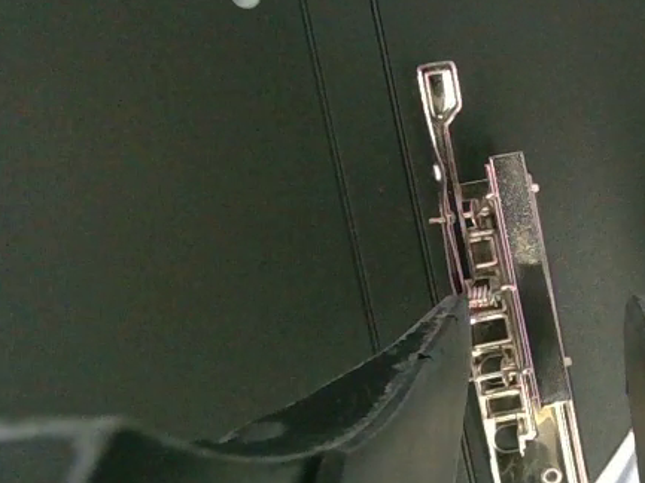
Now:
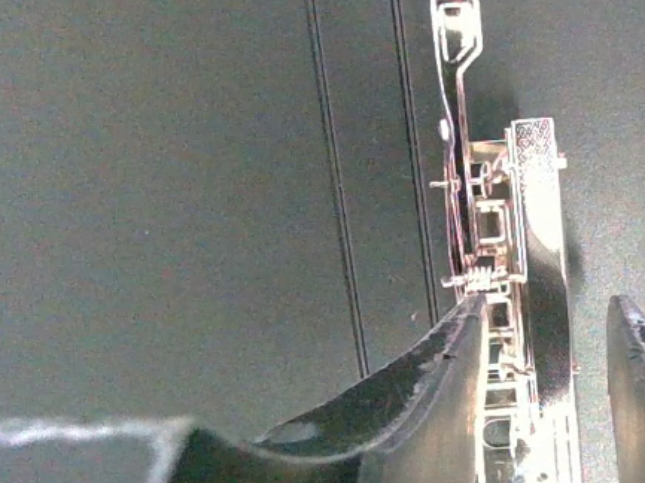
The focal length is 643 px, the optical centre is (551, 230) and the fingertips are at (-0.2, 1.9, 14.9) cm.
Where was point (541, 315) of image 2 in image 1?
[533, 326]
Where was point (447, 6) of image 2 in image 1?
[431, 74]
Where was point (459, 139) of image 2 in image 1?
[450, 181]
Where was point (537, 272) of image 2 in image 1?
[525, 287]
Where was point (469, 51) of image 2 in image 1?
[453, 108]
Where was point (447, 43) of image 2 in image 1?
[433, 103]
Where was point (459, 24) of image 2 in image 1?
[442, 87]
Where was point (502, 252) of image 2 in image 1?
[496, 274]
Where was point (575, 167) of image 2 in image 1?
[550, 194]
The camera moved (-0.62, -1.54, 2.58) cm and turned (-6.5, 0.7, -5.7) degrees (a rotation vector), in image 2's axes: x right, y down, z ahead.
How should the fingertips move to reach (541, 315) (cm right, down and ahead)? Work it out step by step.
In image 1: (533, 326)
Lens distortion: small
Corrected for the turn = (533, 326) rotated by (6.5, -0.7, 5.7) degrees = (520, 250)
Parallax in y = 250 - 315 = -65 px
Pixels from centre = 250 - 230 = 20 px
Depth = (focal length * move down - pixels from centre * move ahead) / parallax = (643 * (-1.54) - 20 * 2.58) / (-65) = (-990.22 - 51.6) / (-65) = -1041.82 / (-65) = 16.0 cm
Right of the camera = (x - centre x) * depth / focal length = (541 - 551) * 16.0 / 643 = -0.2 cm
Down from the camera = (y - centre y) * depth / focal length = (315 - 230) * 16.0 / 643 = 2.1 cm
Offset = (right, down, depth) - fingertips = (-0.2, 2.1, 16.0) - (-0.2, 1.9, 14.9) = (0.0, 0.2, 1.1) cm
Between the fingers? maybe
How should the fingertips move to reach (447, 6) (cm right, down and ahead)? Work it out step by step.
In image 1: (431, 74)
Lens distortion: small
Corrected for the turn = (431, 74) rotated by (6.5, -0.7, 5.7) degrees = (439, -18)
Parallax in y = -18 - 6 = -24 px
Pixels from centre = -18 - 230 = -248 px
Depth = (focal length * move down - pixels from centre * move ahead) / parallax = (643 * (-1.54) - (-248) * 2.58) / (-24) = (-990.22 - (-639.84)) / (-24) = -350.38 / (-24) = 14.6 cm
Right of the camera = (x - centre x) * depth / focal length = (447 - 551) * 14.6 / 643 = -2.4 cm
Down from the camera = (y - centre y) * depth / focal length = (6 - 230) * 14.6 / 643 = -5.1 cm
Offset = (right, down, depth) - fingertips = (-2.4, -5.1, 14.6) - (-0.2, 1.9, 14.9) = (-2.2, -7.0, -0.3) cm
Between the fingers? no
